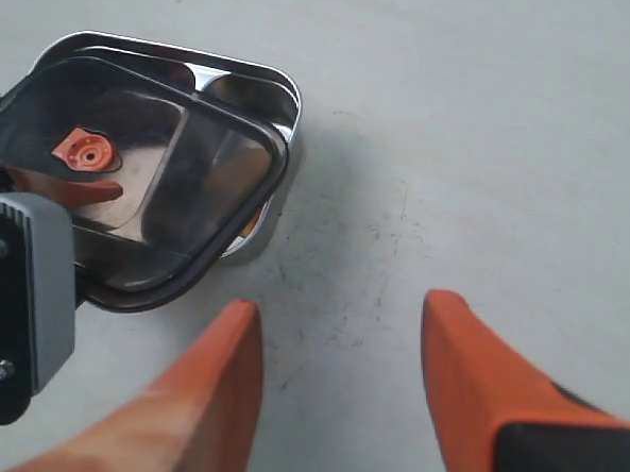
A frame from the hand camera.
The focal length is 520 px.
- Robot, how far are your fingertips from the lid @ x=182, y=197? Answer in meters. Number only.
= 0.236
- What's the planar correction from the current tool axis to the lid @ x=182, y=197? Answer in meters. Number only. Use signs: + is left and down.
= (0.098, 0.044)
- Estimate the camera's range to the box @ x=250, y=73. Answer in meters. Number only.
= 0.376
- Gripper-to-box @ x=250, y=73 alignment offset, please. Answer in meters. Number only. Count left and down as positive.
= (0.061, -0.023)
